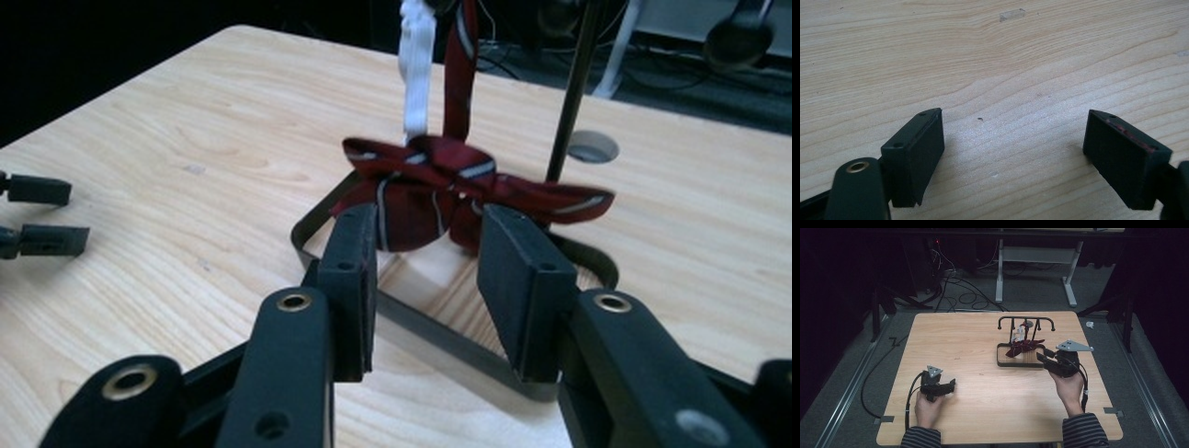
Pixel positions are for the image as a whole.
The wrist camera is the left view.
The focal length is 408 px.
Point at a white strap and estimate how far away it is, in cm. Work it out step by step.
Location: (417, 64)
Endpoints: (401, 71), (431, 72)
Size in pixels = √((431 - 401)² + (72 - 71)²) = 30 px
Actual size ≈ 1.4 cm
Distance = focal length × actual size / size in pixels = 408 × 1.4 / 30 = 19.0 cm
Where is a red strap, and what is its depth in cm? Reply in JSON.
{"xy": [458, 56], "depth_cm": 16.8}
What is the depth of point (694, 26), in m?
1.239
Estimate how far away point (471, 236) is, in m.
0.245
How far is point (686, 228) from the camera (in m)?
0.294
